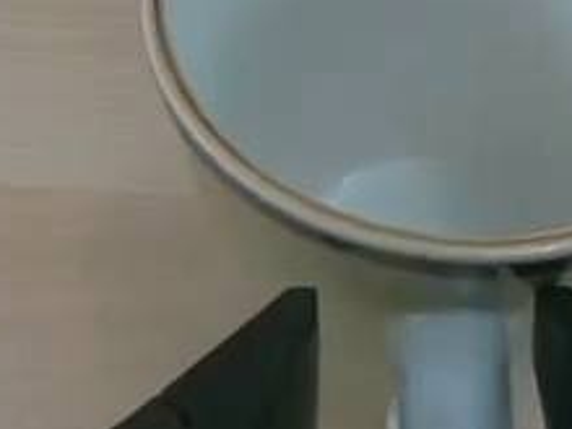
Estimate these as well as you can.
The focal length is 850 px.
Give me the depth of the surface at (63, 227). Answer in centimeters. 24.2 centimeters
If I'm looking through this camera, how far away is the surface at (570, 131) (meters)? 0.155 meters
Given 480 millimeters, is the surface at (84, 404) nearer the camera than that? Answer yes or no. Yes
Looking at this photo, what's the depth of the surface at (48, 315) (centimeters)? 23.0 centimeters
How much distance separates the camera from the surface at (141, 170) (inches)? 9.8 inches
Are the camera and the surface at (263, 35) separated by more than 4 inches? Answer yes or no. Yes
